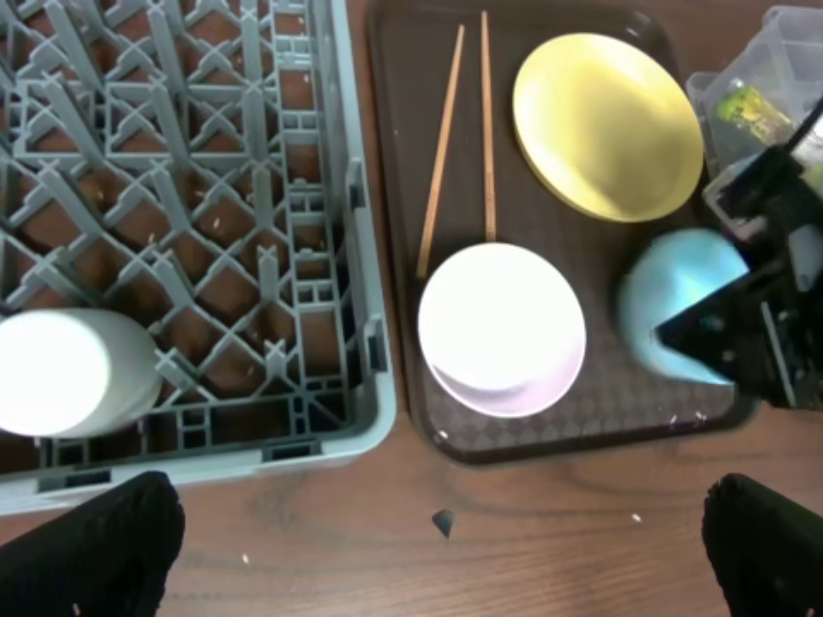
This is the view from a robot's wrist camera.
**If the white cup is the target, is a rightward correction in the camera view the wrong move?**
Yes.

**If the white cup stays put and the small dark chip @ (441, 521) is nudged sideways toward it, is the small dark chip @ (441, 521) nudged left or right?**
Left.

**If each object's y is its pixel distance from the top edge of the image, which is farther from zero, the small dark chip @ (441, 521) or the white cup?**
The small dark chip.

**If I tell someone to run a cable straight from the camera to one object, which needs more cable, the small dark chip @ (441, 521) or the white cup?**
The small dark chip.

